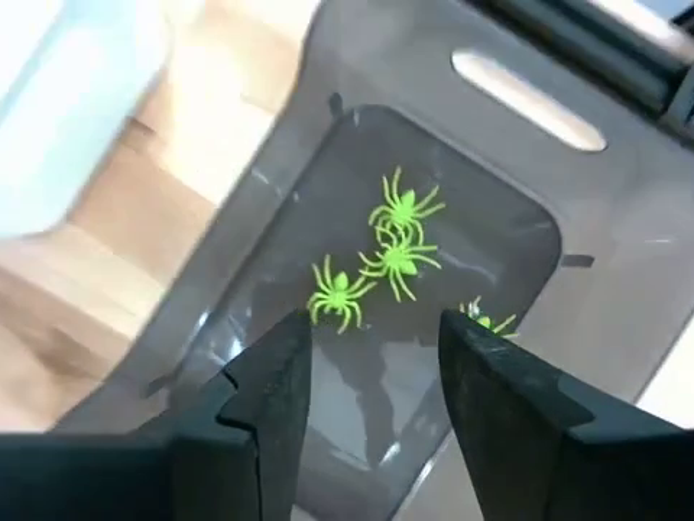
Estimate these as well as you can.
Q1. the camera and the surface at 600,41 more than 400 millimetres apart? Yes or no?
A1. no

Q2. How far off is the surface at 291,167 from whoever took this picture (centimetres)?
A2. 21.4 centimetres

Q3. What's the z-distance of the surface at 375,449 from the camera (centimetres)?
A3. 21.1 centimetres

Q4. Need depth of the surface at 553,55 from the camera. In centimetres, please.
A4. 20.4 centimetres

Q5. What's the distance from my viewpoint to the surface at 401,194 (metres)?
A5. 0.211 metres

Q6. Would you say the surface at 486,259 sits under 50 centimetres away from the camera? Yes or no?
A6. yes

